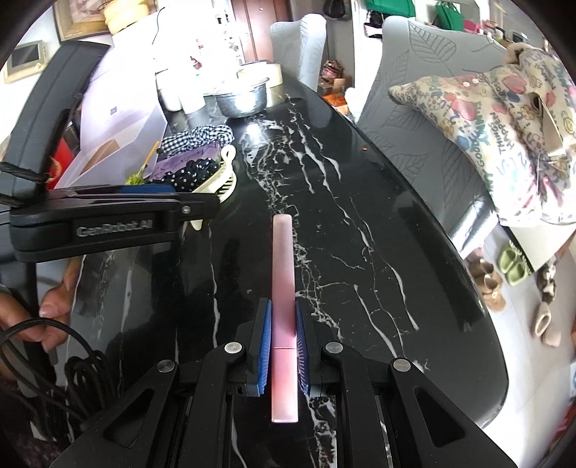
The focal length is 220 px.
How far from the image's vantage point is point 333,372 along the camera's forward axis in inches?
2.69

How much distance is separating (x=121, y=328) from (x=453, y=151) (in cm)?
45.2

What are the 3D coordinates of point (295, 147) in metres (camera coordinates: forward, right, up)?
(0.234, 0.014, 0.112)

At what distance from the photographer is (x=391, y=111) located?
0.351 m

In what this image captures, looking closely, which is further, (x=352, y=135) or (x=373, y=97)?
(x=373, y=97)

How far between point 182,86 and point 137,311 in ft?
1.449

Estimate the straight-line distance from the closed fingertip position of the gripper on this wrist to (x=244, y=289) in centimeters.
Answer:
3.1

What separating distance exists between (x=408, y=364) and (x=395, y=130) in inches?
16.92

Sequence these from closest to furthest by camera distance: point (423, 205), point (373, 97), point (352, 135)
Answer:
point (423, 205)
point (352, 135)
point (373, 97)

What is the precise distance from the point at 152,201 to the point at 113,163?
0.230 metres

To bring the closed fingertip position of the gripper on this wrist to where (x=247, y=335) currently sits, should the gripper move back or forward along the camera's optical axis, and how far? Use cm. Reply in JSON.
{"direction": "back", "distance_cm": 4.2}

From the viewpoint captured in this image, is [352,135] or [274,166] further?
[352,135]

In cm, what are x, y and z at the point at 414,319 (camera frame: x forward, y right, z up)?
(11.5, 8.2, -4.6)

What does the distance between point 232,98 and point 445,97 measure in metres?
0.291

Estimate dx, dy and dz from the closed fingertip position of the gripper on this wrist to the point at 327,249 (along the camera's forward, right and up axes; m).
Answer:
(0.024, 0.030, 0.034)

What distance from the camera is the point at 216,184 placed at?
7.48 inches

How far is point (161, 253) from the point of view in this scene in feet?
0.564

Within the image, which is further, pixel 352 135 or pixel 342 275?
pixel 352 135

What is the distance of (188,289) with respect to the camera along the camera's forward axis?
148 millimetres

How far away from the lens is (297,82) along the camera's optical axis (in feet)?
1.365

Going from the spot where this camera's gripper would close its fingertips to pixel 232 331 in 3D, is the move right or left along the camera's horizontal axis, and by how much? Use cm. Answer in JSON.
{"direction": "left", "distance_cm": 3.2}

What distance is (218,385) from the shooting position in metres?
0.058

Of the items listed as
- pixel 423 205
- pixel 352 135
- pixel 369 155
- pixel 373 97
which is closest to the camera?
pixel 423 205

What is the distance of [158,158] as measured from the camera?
0.282 metres

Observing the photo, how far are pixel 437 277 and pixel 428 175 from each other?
0.250 m

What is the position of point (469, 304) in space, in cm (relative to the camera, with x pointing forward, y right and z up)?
(11.1, 13.1, -4.1)

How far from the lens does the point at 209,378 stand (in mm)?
60
